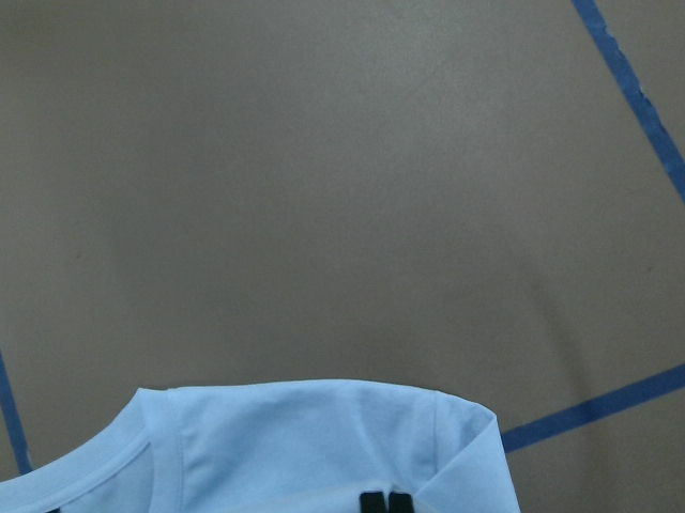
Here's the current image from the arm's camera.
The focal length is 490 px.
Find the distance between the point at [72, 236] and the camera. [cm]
Approximately 30 cm
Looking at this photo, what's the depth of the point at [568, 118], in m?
Approximately 0.26 m
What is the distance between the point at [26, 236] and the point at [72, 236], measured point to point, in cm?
Approximately 3 cm
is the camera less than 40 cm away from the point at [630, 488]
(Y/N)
Y
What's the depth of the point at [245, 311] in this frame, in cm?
Approximately 28 cm
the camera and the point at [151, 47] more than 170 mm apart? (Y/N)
Y
